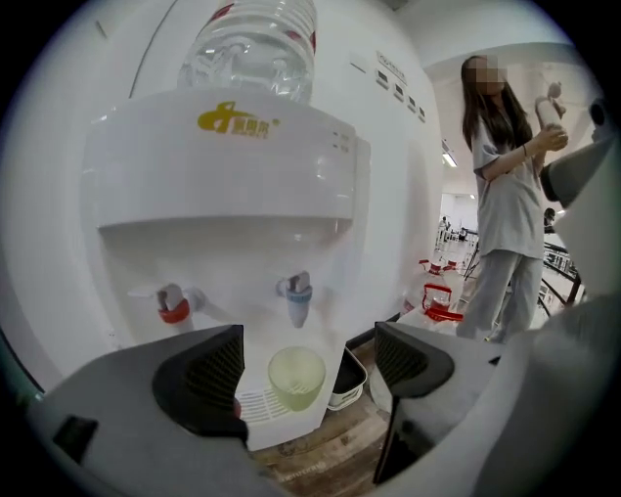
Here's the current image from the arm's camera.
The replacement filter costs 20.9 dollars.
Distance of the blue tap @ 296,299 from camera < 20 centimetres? Yes.
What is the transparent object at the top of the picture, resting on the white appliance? A large water bottle.
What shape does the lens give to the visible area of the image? Rounded, with dark corners.
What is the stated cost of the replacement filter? The replacement filter costs 20.9 dollars.
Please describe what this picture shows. A gripper is positioned in front of a white water dispenser with a cup near its base, while a person with long dark hair stands to the right holding an object.
